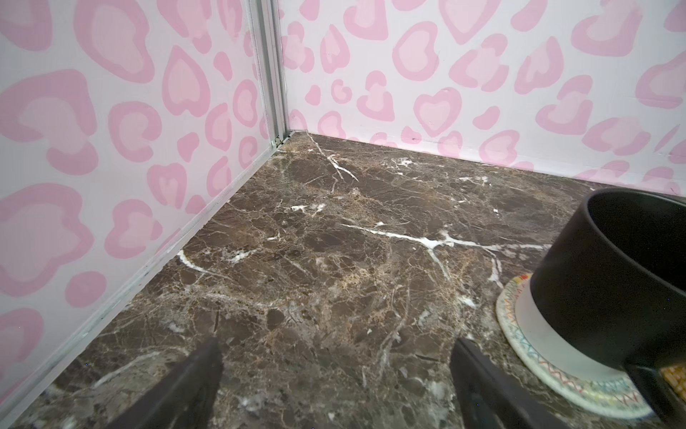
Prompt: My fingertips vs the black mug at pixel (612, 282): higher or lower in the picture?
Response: Lower.

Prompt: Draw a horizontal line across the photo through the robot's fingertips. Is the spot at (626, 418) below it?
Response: Yes.

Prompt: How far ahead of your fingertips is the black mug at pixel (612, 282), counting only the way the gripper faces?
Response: 4 centimetres.

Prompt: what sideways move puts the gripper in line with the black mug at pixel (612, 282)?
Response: 15 centimetres right.

